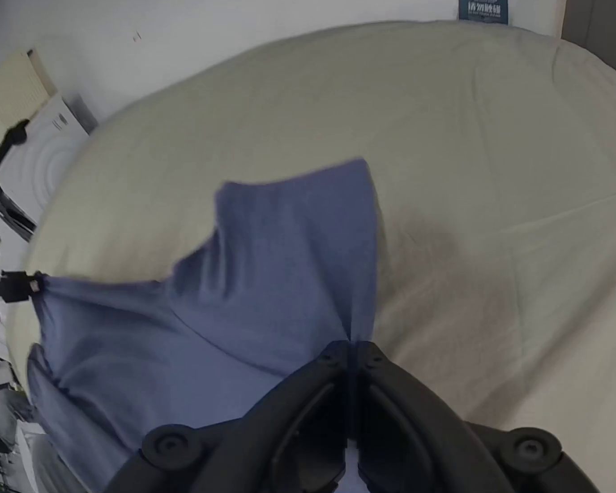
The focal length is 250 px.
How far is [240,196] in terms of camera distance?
0.26 m

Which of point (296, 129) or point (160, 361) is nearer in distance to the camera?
point (160, 361)

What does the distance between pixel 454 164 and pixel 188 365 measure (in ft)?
0.98

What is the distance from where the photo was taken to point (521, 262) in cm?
14.4

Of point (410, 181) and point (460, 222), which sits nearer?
point (460, 222)

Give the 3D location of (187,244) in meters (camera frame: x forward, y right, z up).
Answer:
(0.258, -0.131, 0.001)

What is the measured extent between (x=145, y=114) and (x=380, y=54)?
27.93 inches

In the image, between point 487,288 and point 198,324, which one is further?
point 198,324

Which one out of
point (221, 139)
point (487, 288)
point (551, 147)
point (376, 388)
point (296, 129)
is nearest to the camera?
point (376, 388)

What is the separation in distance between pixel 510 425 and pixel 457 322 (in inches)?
3.32

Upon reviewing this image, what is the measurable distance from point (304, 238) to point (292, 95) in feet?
0.90

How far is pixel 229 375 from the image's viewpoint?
0.17 meters

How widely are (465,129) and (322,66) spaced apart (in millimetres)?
312

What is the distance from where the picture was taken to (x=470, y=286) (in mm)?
152

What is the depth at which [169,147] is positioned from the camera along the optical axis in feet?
1.32

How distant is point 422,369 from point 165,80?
4.165 feet

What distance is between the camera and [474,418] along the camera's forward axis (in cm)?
11.3

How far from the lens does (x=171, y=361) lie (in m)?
0.20

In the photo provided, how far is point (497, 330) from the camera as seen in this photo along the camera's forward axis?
132 millimetres

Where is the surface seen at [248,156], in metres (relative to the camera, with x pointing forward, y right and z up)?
(0.298, -0.076, 0.108)

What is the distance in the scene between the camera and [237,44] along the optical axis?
27.93 inches

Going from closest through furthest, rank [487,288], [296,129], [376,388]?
[376,388]
[487,288]
[296,129]

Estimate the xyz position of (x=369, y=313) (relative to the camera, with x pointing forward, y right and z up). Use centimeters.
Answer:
(16.8, 4.1, -4.6)
